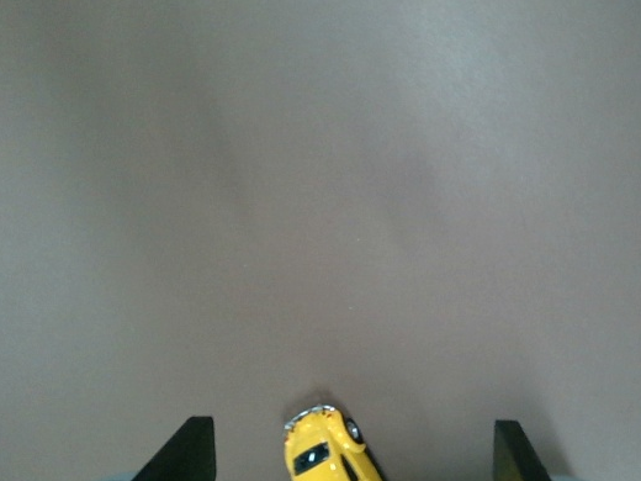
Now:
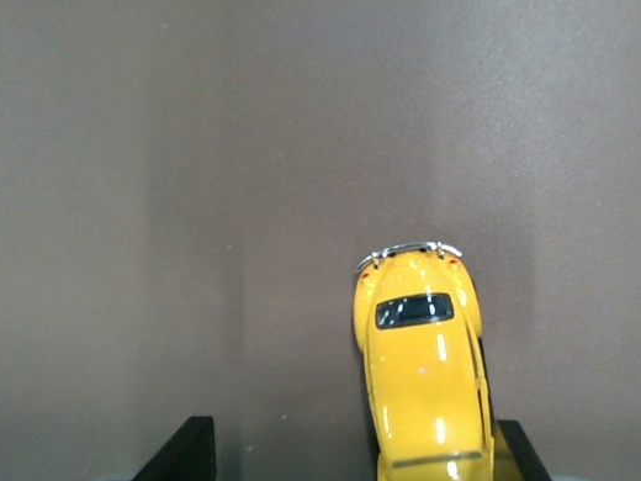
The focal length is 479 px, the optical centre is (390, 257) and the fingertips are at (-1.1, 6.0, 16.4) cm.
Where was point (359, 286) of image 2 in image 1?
[285, 447]
